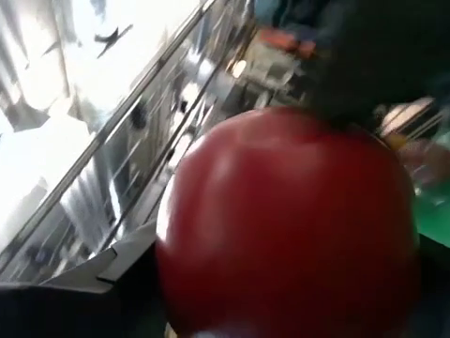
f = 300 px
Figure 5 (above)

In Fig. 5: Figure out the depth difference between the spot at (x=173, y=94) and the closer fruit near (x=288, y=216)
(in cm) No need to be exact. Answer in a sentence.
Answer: The spot at (x=173, y=94) is farther by 505 cm.
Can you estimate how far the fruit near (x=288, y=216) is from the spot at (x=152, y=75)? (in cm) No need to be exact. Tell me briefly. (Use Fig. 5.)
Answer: About 455 cm apart.
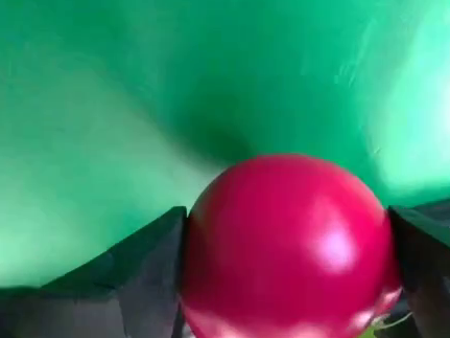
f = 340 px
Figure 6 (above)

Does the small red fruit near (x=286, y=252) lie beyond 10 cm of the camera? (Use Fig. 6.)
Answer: No
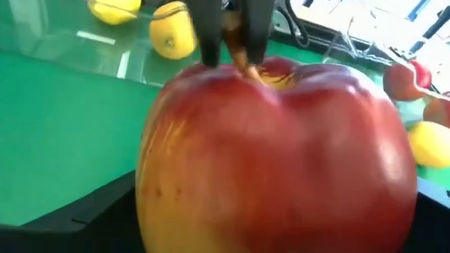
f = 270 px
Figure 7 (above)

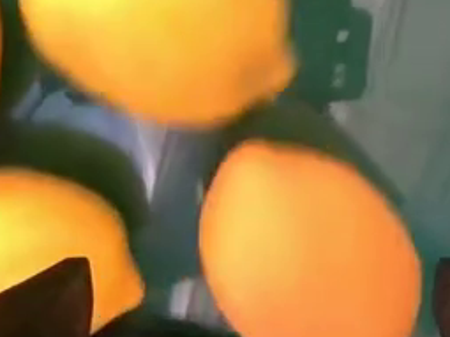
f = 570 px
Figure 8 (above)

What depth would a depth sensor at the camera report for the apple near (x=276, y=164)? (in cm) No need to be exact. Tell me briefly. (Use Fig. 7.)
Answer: Roughly 6 cm from the viewpoint.
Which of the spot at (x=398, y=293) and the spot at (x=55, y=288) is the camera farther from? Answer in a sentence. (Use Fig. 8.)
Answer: The spot at (x=398, y=293) is the farther one.
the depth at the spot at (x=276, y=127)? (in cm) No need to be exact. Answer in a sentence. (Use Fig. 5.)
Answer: It's about 7 cm away.
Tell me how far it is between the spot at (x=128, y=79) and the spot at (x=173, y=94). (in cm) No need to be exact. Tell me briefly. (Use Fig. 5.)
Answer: About 120 cm apart.
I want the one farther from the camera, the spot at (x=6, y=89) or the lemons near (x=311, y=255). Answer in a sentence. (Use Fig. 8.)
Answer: The spot at (x=6, y=89) sits farther back.
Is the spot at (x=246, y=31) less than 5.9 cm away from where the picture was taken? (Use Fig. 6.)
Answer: No
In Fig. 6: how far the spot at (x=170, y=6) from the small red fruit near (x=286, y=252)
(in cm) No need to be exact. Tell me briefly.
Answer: 7 cm
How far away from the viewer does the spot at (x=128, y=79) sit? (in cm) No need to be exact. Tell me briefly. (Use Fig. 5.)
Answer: Maybe 397 cm.
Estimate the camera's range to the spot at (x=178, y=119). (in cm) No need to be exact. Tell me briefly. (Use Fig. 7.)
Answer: Depth: 7 cm.
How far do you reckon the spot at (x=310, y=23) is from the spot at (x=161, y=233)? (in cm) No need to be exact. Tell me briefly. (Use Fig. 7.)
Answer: Best guess: 49 cm.
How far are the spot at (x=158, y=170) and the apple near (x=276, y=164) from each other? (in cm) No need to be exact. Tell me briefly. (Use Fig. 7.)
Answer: Roughly 3 cm.
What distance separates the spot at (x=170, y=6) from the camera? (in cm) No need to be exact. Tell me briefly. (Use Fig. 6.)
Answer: Roughly 9 cm.
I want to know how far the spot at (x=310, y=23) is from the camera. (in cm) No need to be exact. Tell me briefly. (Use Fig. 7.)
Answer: About 48 cm.
